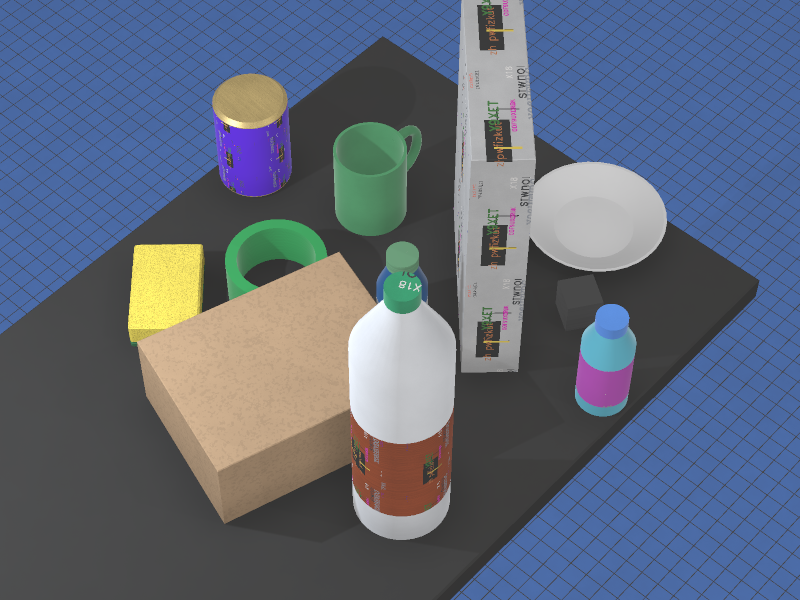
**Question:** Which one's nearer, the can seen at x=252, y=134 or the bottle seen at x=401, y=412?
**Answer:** bottle

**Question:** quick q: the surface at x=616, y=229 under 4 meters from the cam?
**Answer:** yes

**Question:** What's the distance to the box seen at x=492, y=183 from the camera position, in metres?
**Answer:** 1.66

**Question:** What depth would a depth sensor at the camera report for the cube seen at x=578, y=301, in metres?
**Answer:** 1.89

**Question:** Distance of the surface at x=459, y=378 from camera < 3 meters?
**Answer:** yes

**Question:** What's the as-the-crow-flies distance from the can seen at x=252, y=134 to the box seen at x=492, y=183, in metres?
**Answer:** 0.36

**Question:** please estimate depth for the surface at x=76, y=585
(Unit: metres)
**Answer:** 1.74

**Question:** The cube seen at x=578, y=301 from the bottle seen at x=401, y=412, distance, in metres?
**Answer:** 0.34

